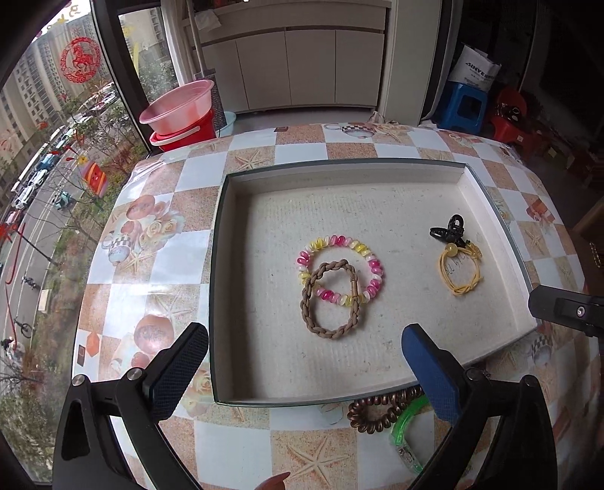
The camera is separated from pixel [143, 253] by 225 millimeters.
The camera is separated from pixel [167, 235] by 234 millimeters.
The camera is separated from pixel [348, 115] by 1353 millimeters.
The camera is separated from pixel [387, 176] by 241 millimeters.
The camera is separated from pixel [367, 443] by 133 millimeters.
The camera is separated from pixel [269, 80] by 1138 millimeters.
